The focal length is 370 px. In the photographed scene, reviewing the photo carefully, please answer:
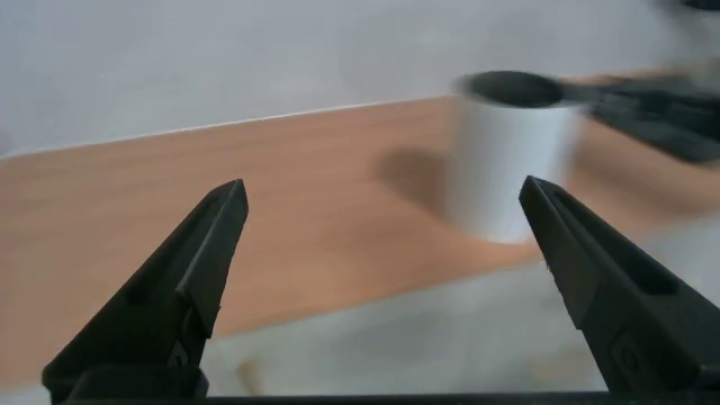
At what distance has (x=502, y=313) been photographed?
63.5cm

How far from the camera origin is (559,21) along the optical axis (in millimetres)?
1013

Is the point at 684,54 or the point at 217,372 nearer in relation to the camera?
the point at 217,372

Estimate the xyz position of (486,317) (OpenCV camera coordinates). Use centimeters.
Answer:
(21.9, 19.1, 62.4)

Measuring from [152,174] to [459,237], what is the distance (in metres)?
0.575

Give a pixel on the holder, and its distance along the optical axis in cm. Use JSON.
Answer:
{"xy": [507, 152], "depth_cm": 44.8}

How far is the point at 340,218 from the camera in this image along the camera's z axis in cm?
57.5

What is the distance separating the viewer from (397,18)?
86.6 centimetres

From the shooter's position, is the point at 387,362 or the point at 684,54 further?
the point at 684,54

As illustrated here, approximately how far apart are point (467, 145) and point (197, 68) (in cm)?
63.1

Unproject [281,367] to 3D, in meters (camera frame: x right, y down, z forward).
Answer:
(-0.109, 0.227, 0.511)

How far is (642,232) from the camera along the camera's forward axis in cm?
54.8

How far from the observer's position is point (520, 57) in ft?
3.408

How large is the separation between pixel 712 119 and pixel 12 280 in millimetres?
1392

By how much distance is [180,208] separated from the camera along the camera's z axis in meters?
0.600

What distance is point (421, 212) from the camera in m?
0.585

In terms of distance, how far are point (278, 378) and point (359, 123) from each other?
56.8cm

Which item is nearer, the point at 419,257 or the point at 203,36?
the point at 419,257
